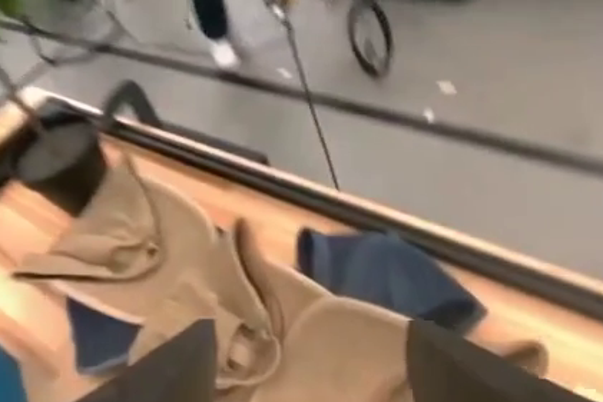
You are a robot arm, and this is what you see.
Prompt: Is the hat at (113, 263) located at the right of the gripper, in this picture?
(A) No
(B) Yes
Response: (A)

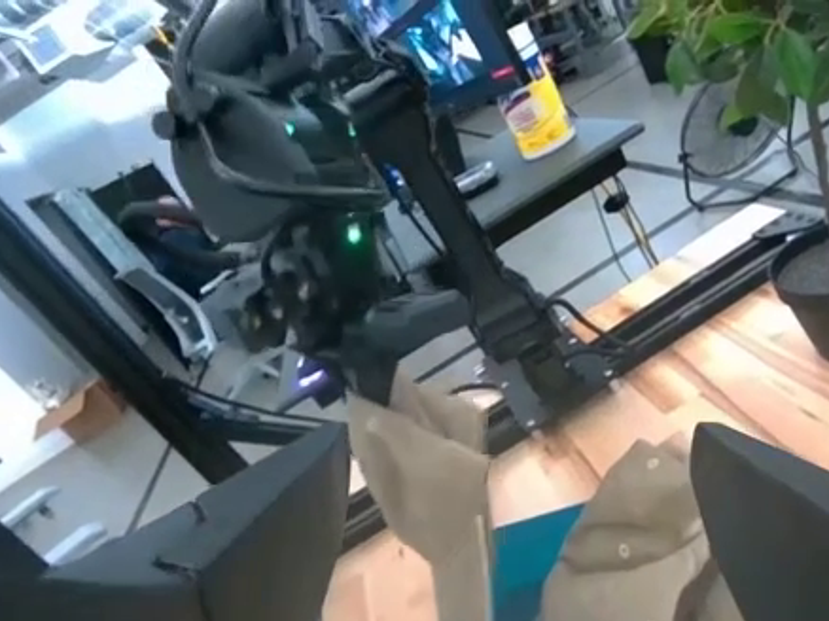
Prompt: Is the teal bin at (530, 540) located at the right of the gripper, in this picture?
(A) No
(B) Yes
Response: (B)

